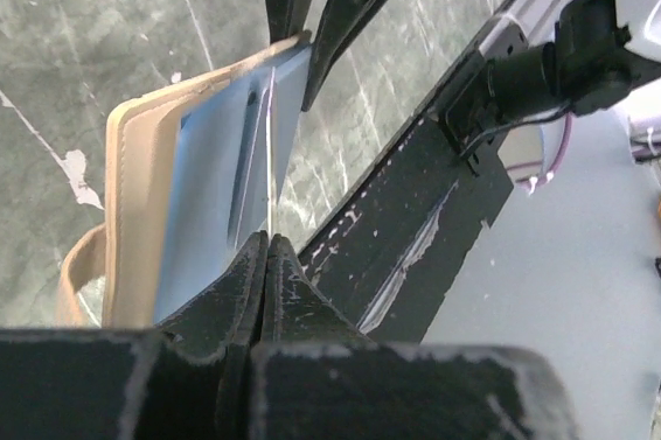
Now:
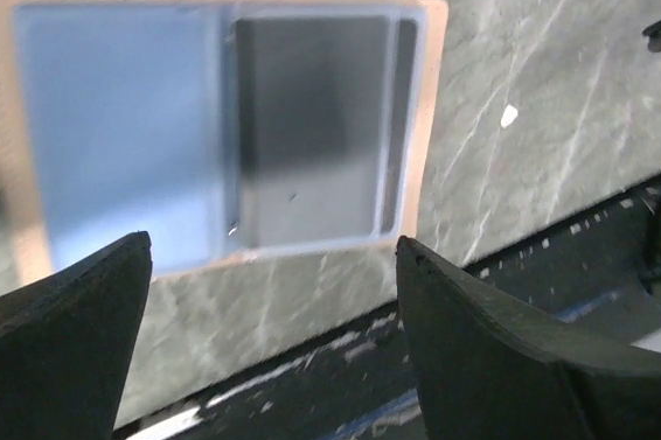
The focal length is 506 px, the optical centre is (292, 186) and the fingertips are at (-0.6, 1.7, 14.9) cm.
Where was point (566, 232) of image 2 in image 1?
[397, 151]
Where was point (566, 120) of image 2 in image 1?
[350, 81]
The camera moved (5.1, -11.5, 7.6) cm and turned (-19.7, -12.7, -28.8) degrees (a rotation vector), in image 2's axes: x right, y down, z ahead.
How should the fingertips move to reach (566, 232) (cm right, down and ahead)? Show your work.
Match in image 1: (397, 151)
Lens distortion: small
Without the rotation = (397, 151) rotated by (19.7, 12.7, 28.8) degrees = (582, 59)
Disparity in y = 59 − 232 = -173 px
Pixels from centre = 59 − 186 = -127 px
Depth = (focal length × move down − pixels from centre × move ahead) ÷ disparity = (506 × (-11.5) − (-127) × 7.6) ÷ (-173) = (-5819 − (-965.2)) ÷ (-173) = -4853.8 ÷ (-173) = 28.1 cm
Right of the camera ≈ 15.4 cm
Down from the camera ≈ 2.6 cm
Offset = (right, down, depth) − fingertips = (15.4, 2.6, 28.1) − (-0.6, 1.7, 14.9) = (16.0, 0.9, 13.2) cm
Would closing now pinch that exact spot? no
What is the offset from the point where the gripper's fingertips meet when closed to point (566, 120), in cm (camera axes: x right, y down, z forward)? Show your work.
Match in image 1: (350, 81)
Lens distortion: small
Without the rotation = (350, 81) rotated by (19.7, 12.7, 28.8) degrees = (584, -46)
Disparity in y = -46 − 120 = -166 px
Pixels from centre = -46 − 186 = -232 px
Depth = (focal length × move down − pixels from centre × move ahead) ÷ disparity = (506 × (-11.5) − (-232) × 7.6) ÷ (-166) = (-5819 − (-1763.2)) ÷ (-166) = -4055.8 ÷ (-166) = 24.4 cm
Right of the camera = (x − centre x) × depth ÷ focal length = (566 − 292) × 24.4 ÷ 506 = 13.2 cm
Down from the camera = (y − centre y) × depth ÷ focal length = (120 − 186) × 24.4 ÷ 506 = -3.2 cm
Offset = (right, down, depth) − fingertips = (13.2, -3.2, 24.4) − (-0.6, 1.7, 14.9) = (13.8, -4.9, 9.5) cm
Would closing now pinch that exact spot? no
